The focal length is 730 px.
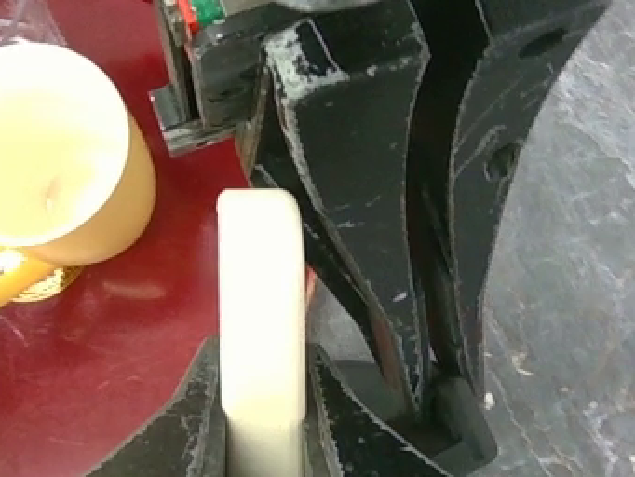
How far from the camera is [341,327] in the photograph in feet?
1.204

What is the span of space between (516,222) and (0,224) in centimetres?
24.7

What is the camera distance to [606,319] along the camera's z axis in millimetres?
370

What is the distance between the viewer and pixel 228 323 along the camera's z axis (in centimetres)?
10.1

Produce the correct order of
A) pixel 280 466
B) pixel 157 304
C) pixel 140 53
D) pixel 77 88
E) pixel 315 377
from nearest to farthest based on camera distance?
pixel 280 466, pixel 315 377, pixel 77 88, pixel 157 304, pixel 140 53

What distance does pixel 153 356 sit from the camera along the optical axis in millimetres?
358

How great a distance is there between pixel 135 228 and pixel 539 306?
20.3cm

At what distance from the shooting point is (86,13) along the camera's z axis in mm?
391

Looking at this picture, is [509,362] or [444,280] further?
[509,362]

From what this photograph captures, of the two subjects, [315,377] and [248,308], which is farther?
[315,377]

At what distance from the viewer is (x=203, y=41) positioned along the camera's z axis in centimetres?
10.0

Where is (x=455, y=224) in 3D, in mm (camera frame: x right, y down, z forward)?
(27, -3, 148)

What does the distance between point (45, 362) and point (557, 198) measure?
27.3cm

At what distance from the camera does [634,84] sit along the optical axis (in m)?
0.393

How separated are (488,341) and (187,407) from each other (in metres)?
0.281

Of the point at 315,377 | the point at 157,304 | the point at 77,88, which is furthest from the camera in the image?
the point at 157,304

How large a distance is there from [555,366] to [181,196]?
20.7 centimetres

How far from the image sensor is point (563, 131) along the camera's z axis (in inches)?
15.27

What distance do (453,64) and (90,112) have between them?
0.205 metres

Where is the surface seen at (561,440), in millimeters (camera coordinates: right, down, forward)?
(119, 99, 359)

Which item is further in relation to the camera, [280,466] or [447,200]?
[447,200]

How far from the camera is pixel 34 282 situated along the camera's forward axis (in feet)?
1.063

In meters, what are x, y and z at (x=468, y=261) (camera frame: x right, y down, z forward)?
(0.032, 0.005, 0.157)
